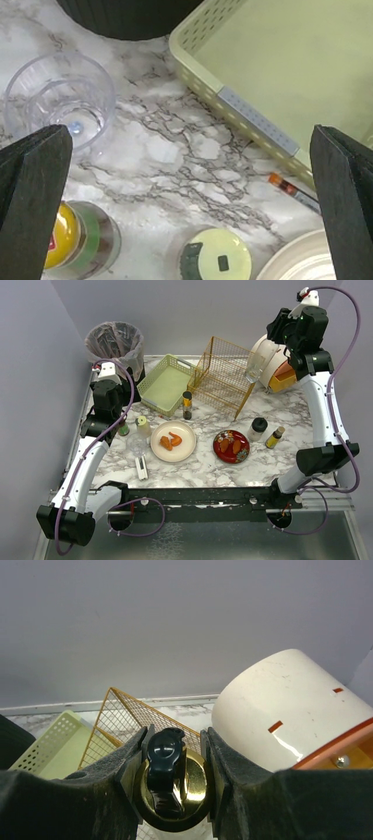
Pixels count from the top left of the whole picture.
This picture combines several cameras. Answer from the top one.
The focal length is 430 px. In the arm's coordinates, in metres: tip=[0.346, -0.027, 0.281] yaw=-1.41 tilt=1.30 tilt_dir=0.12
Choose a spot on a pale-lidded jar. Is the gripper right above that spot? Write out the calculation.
Pale-lidded jar: at (216, 264)
Where the gripper would land: (159, 221)
Error right in the picture ~ 0.034 m
Error up in the picture ~ -0.038 m
Picture right, in the arm's axes = (cos(yaw), sin(yaw)) = (cos(-1.41), sin(-1.41)) = (0.160, -0.987)
Picture up, in the arm's axes = (-sin(yaw), cos(yaw)) = (0.987, 0.160)
Move = error right * picture right + error up * picture up = 0.034 * (0.160, -0.987) + (-0.038) * (0.987, 0.160) = (-0.032, -0.040) m
Target = tip + move = (0.346, -0.027) + (-0.032, -0.040) = (0.314, -0.067) m
Length of the move = sqrt((-0.032)**2 + (-0.040)**2) = 0.051 m
Lined up (within 0.02 m)? 0.051 >= 0.02, so no
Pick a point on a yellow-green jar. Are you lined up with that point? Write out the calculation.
Yellow-green jar: at (80, 237)
Where the gripper would land: (159, 221)
Error right in the picture ~ -0.047 m
Error up in the picture ~ -0.027 m
Picture right, in the arm's axes = (cos(yaw), sin(yaw)) = (cos(-1.41), sin(-1.41)) = (0.160, -0.987)
Picture up, in the arm's axes = (-sin(yaw), cos(yaw)) = (0.987, 0.160)
Move = error right * picture right + error up * picture up = -0.047 * (0.160, -0.987) + (-0.027) * (0.987, 0.160) = (-0.034, 0.042) m
Target = tip + move = (0.346, -0.027) + (-0.034, 0.042) = (0.312, 0.015) m
Length of the move = sqrt((-0.034)**2 + 0.042**2) = 0.054 m
Lined up (within 0.02 m)? 0.054 >= 0.02, so no
